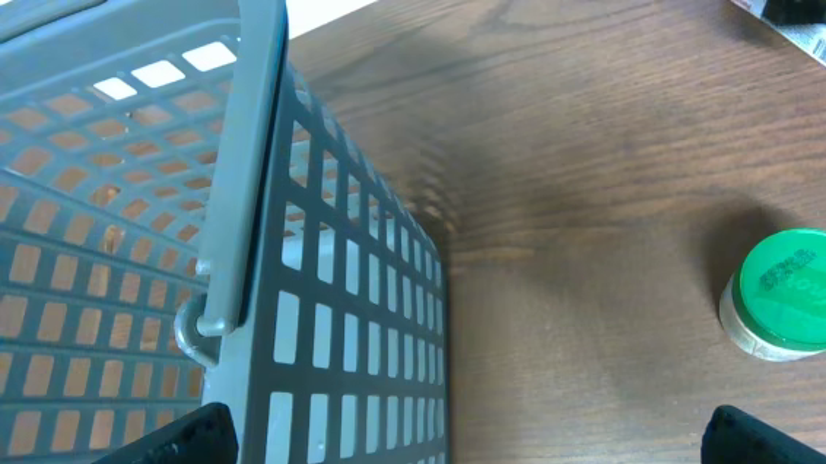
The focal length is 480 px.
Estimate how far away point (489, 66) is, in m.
0.468
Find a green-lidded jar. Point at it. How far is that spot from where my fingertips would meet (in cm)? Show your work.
Where the fingertips would meet: at (465, 431), depth ~ 9.5 cm
Green-lidded jar: at (803, 294), depth ~ 25.1 cm
Forward = object depth - fingertip depth = 25.1 - 9.5 = 15.6 cm
Right of the fingertips ~ 17.9 cm
Down from the fingertips ~ -1.7 cm
Distance = sqrt(forward**2 + right**2 + down**2) = sqrt(15.6**2 + 17.9**2 + (-1.7)**2) = 23.8 cm
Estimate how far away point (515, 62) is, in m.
0.459
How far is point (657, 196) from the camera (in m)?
0.377
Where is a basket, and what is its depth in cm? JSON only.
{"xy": [222, 276], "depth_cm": 12.9}
